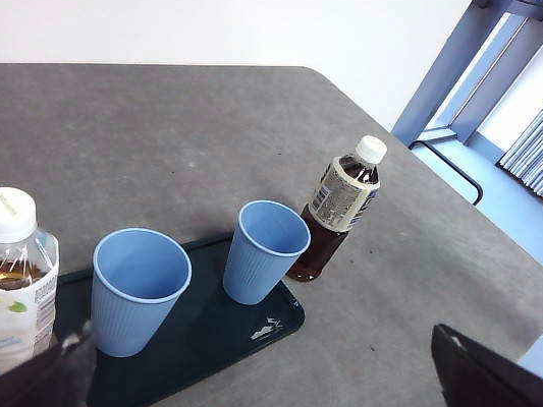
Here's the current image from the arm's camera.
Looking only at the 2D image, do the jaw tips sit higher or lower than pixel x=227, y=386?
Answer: The jaw tips are higher in the 2D image.
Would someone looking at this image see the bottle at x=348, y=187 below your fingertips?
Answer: No.
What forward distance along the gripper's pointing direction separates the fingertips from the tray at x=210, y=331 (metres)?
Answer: It's 0.329 m.
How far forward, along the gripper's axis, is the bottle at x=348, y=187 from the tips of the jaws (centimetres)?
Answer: Approx. 37.8 cm.
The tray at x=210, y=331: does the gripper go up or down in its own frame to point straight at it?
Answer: In the gripper frame, pointing straight at the tray at x=210, y=331 requires the gripper to move down.
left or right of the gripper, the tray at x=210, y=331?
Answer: Left, judging by the image.
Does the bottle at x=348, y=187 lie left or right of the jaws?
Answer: Confirmed: right.
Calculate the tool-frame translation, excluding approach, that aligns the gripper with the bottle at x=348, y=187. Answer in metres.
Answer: It's 0.090 m to the right and 0.061 m down.
